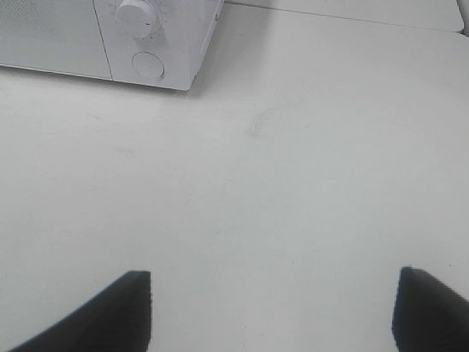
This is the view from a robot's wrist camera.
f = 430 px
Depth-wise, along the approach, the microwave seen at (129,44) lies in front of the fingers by 15.6in.
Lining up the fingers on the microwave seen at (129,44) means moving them 5.9in left and 2.1in up.
